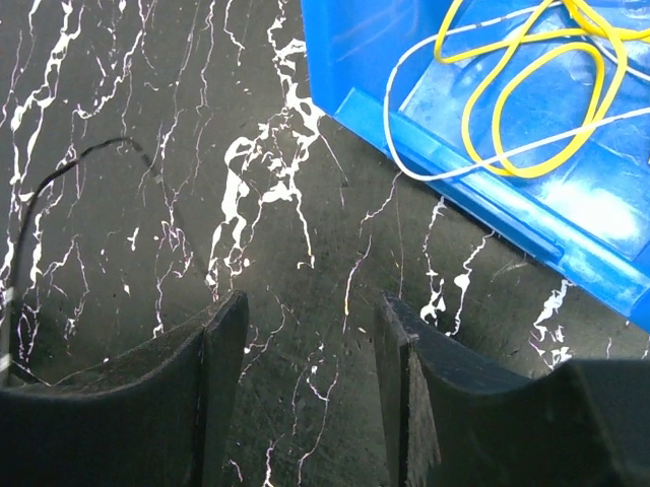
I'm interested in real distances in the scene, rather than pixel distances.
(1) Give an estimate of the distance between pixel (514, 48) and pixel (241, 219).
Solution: 16.8 cm
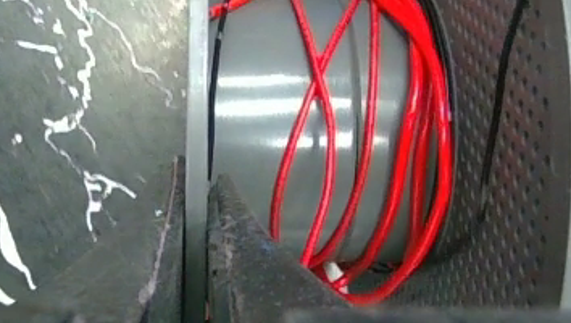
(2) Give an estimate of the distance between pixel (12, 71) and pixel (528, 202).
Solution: 23.4 cm
